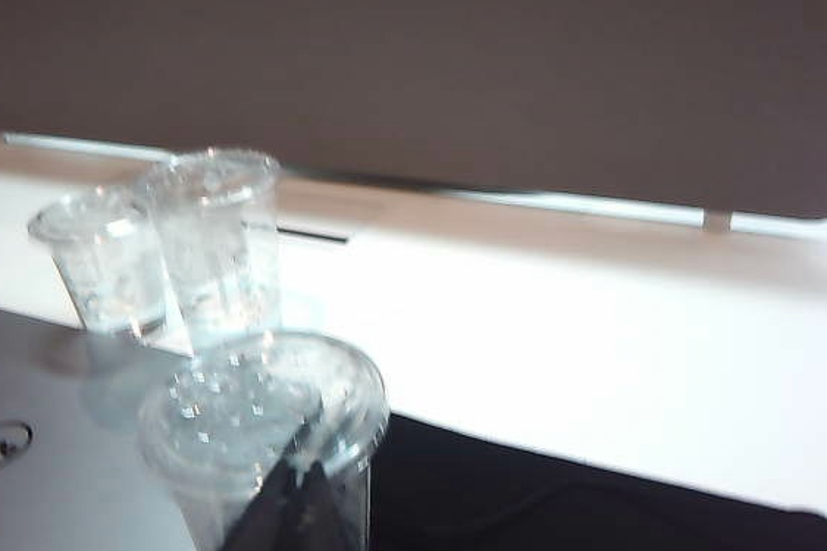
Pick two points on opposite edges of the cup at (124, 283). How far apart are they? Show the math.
True size ≈ 12.3 cm
Endpoints: (71, 194), (154, 334)
Apparent size = √((154 - 71)² + (334 - 194)²) = 163 px
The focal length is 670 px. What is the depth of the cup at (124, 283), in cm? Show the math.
Distance from the camera = focal length · true size / apparent size = 670 · 12.3 / 163 = 50.6 cm
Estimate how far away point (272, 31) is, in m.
0.713
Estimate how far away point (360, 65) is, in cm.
68.9
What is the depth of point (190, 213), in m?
0.405
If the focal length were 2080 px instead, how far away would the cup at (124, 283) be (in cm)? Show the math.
Distance from the camera = focal length · true size / apparent size = 2080 · 12.3 / 163 = 157.0 cm
